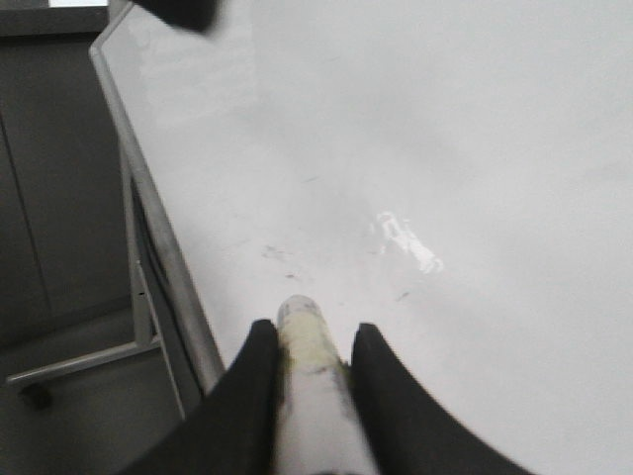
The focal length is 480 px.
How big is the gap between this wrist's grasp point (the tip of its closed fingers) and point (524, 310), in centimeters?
16.0

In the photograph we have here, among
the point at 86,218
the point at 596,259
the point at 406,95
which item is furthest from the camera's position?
the point at 86,218

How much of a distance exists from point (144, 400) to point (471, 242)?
109.6cm

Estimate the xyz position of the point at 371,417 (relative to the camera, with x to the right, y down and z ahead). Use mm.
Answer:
(8, 31, 78)

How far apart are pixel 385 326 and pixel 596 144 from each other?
0.480ft

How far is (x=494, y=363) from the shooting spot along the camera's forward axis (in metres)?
0.241

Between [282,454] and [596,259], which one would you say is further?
[596,259]

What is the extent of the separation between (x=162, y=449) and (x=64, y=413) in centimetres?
126.6

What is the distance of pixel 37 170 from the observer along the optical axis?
2.861ft

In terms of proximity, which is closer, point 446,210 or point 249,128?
point 446,210

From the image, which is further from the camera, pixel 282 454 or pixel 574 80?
pixel 574 80

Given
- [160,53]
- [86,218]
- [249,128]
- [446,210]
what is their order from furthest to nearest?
1. [86,218]
2. [160,53]
3. [249,128]
4. [446,210]

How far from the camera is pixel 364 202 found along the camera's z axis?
0.318m

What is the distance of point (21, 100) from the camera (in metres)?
0.786

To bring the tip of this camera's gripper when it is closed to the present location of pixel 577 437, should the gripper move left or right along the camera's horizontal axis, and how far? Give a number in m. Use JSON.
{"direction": "right", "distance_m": 0.111}

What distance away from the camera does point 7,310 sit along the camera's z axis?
3.512 ft

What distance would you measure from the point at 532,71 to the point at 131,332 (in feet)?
3.855

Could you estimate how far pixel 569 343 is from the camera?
226mm

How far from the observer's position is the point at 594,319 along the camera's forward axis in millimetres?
224

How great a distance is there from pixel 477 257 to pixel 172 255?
254 millimetres

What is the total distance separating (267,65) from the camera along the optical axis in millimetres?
426

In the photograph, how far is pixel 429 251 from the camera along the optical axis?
0.918ft

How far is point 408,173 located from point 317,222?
7.1 cm

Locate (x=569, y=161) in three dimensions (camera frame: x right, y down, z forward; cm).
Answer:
(12.9, -3.4, 25.3)

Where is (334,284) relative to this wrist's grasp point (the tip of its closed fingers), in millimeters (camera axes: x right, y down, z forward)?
(9, 5, 192)

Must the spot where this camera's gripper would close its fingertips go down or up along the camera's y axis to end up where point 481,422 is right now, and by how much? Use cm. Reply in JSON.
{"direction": "down", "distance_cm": 6.2}

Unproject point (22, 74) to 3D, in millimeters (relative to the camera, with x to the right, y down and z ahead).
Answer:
(-468, -239, 765)
